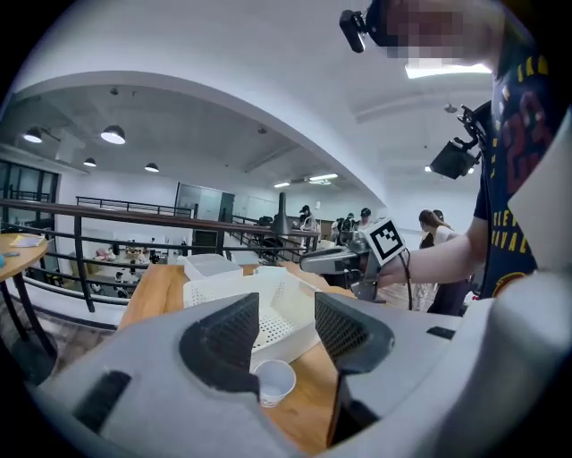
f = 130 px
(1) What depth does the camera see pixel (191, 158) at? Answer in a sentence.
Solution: The z-distance from the camera to pixel (191, 158) is 4.362 meters.
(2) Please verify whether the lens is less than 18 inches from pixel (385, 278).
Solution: yes
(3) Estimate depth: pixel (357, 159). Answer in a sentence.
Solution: Pixel (357, 159) sits 2.299 meters from the camera.
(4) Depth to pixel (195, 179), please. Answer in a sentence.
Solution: Looking through the camera, pixel (195, 179) is about 4.844 meters away.
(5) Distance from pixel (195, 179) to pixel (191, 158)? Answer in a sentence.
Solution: The real-world distance between pixel (191, 158) and pixel (195, 179) is approximately 0.859 meters.
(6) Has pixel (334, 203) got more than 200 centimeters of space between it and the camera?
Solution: yes
